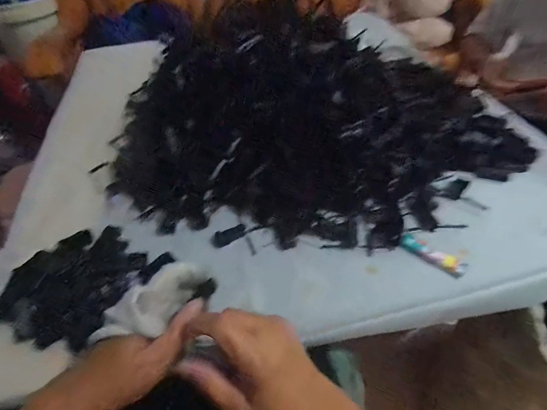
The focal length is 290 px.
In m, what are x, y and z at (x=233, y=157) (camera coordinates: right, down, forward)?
(-0.061, -0.072, 0.432)

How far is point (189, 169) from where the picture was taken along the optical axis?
440 millimetres

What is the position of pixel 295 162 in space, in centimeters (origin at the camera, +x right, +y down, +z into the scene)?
(3.1, -6.2, 41.7)

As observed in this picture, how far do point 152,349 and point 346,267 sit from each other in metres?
0.247

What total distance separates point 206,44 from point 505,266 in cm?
50.0

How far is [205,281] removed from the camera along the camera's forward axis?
271 mm

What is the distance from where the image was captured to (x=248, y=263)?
384mm

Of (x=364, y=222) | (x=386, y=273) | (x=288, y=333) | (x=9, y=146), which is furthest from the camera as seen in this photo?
(x=9, y=146)

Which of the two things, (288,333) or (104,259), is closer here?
(288,333)

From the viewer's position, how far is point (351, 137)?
0.411m

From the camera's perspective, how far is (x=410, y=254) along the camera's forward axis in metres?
0.378

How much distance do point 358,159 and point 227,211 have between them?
206mm

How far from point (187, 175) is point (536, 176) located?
54.7 cm

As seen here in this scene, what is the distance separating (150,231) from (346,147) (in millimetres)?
311

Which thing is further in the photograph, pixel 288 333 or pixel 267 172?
pixel 267 172

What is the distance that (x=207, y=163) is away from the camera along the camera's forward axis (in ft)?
1.432

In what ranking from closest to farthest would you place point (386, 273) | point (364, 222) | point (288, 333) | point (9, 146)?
1. point (288, 333)
2. point (386, 273)
3. point (364, 222)
4. point (9, 146)

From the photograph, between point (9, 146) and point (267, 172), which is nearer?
point (267, 172)

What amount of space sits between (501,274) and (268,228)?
0.304 metres

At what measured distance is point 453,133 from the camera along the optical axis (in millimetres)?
482

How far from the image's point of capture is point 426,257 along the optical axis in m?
0.375

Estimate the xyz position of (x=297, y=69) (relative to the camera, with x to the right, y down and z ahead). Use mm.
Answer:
(33, -188, 397)

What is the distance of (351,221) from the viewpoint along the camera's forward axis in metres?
0.408
